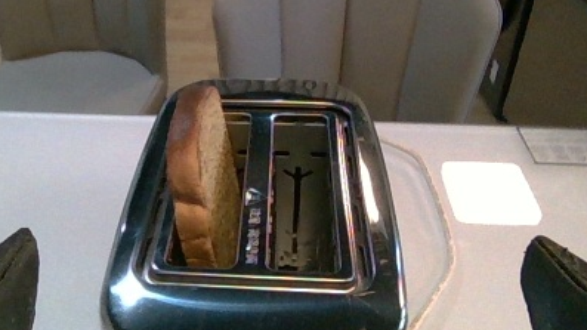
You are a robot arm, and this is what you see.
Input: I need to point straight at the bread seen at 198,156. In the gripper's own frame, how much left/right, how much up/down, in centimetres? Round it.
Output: Move 3 centimetres to the left and 11 centimetres down.
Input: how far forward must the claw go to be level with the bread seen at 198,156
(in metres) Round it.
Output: Something like 0.20 metres.
